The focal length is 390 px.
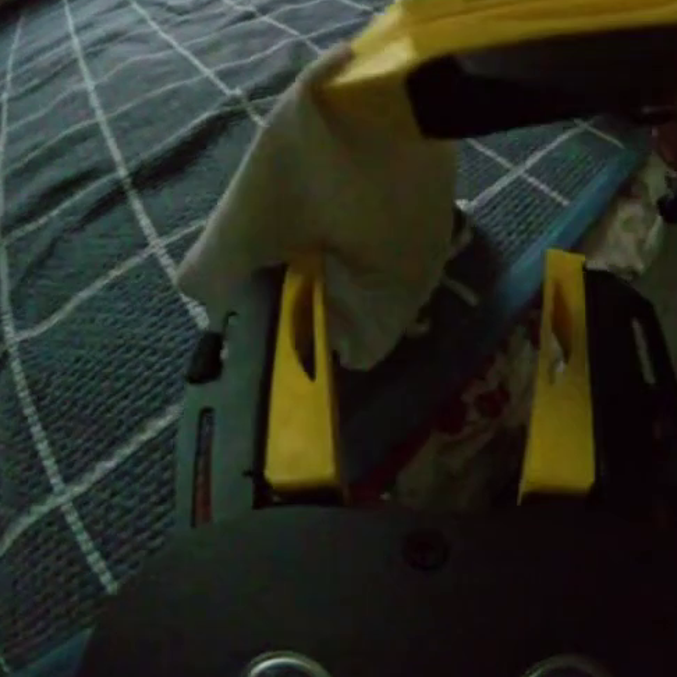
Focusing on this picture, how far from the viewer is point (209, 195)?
44.7 cm

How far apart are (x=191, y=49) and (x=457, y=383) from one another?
80.4cm

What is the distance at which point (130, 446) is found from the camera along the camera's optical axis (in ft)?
1.05

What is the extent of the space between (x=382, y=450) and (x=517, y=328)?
17.0 centimetres

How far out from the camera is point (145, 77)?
0.60 metres

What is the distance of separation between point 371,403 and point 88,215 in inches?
16.59

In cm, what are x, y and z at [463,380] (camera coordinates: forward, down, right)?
(32.2, 3.8, 10.3)

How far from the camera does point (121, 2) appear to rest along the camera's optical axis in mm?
834

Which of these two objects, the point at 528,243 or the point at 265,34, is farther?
the point at 265,34

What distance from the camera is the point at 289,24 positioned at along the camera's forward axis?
660mm

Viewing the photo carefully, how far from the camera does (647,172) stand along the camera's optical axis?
0.43 meters

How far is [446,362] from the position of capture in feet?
1.08

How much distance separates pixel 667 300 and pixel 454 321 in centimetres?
102.9

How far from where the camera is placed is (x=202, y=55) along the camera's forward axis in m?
0.62

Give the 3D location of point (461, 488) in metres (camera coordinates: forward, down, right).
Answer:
(0.304, 0.126, 0.093)

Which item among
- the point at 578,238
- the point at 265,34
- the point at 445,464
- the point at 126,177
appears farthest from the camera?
the point at 265,34

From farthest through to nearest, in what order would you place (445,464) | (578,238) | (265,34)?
(265,34) → (578,238) → (445,464)

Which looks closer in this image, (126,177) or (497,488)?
(497,488)

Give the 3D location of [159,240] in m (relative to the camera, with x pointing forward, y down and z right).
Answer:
(0.420, -0.099, -0.206)

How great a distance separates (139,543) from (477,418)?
296 mm

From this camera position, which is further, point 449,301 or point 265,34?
point 265,34

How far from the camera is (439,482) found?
0.983ft

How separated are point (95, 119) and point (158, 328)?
457 millimetres
